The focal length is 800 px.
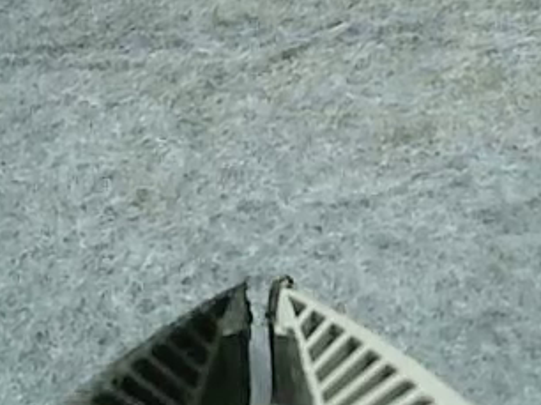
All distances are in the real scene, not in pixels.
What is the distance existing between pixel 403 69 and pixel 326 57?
2.0 centimetres

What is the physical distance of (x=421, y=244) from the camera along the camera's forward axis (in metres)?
0.176

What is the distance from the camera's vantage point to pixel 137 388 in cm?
10.4

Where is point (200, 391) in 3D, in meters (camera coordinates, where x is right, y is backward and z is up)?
(-0.009, -0.105, -0.025)

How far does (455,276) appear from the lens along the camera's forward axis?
171 millimetres

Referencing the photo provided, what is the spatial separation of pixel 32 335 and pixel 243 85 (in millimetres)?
80

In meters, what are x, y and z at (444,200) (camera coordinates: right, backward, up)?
(0.039, -0.178, 0.000)

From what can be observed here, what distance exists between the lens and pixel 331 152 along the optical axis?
18.9cm

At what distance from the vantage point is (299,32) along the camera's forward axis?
20.4 cm

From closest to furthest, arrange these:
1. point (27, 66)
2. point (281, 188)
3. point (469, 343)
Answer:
point (469, 343) < point (281, 188) < point (27, 66)

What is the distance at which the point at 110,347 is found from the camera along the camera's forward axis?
187 mm

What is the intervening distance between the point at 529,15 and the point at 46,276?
0.133m

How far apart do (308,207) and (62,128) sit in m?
0.073

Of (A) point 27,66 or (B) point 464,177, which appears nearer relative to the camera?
(B) point 464,177

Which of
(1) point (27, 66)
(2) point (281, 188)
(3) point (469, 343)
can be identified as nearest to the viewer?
(3) point (469, 343)

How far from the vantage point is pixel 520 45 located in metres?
0.186

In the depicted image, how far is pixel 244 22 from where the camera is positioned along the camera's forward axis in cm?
21.0

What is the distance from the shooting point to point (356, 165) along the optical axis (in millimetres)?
186

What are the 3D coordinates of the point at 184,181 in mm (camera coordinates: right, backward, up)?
(-21, -198, 5)

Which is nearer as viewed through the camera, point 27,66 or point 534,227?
point 534,227

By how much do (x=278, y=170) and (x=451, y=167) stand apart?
0.134 ft

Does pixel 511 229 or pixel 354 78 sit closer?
pixel 511 229
